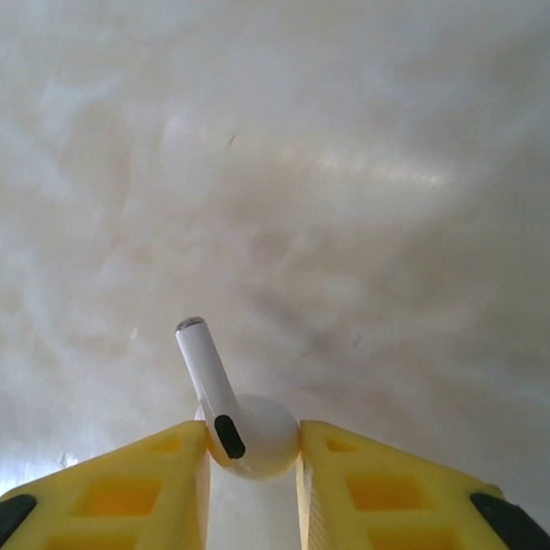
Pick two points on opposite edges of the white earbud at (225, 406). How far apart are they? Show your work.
Physical size ≈ 2.8 cm
Edges: (187, 366), (285, 471)
Apparent size = √((285 - 187)² + (471 - 366)²) = 144 px
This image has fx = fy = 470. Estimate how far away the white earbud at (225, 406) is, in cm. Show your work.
Depth = focal length · physical size / apparent size = 470 · 2.8 / 144 = 9.1 cm
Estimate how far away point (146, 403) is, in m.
0.13
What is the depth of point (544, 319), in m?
0.08
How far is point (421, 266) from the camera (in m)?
0.09
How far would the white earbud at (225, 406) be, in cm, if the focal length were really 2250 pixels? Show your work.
Depth = focal length · physical size / apparent size = 2250 · 2.8 / 144 = 43.8 cm
